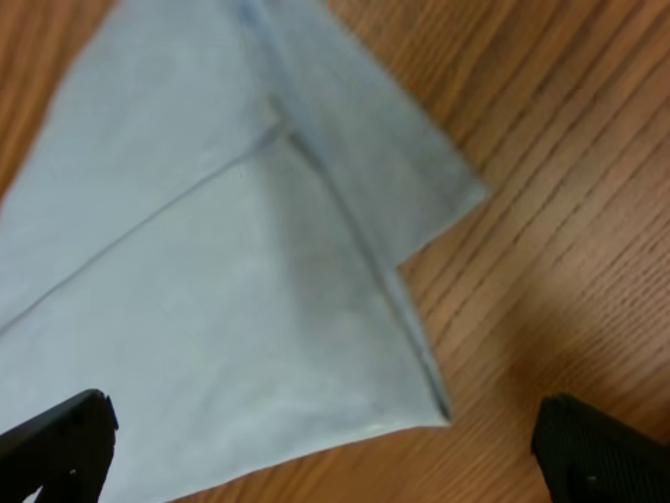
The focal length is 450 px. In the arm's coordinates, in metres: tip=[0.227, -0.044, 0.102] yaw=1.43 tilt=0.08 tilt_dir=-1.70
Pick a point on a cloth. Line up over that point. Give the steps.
Cloth: pixel (239, 176)
Where the gripper would land: (345, 223)
Error right in the image ≈ -0.045 m
Error up in the image ≈ 0.019 m
Image right, in the arm's axes = (cos(yaw), sin(yaw)) = (cos(1.43), sin(1.43)) = (0.140, 0.990)
Image up, in the arm's axes = (-sin(yaw), cos(yaw)) = (-0.990, 0.140)
Move = error right × image right + error up × image up = -0.045 × (0.140, 0.990) + 0.019 × (-0.990, 0.140) = (-0.025, -0.042) m
Target = tip + move = (0.227, -0.044) + (-0.025, -0.042) = (0.202, -0.086) m
Length of the move = √((-0.025)² + (-0.042)²) = 0.049 m
Already lined up (within 0.02 m)? 0.049 ≥ 0.02, so no
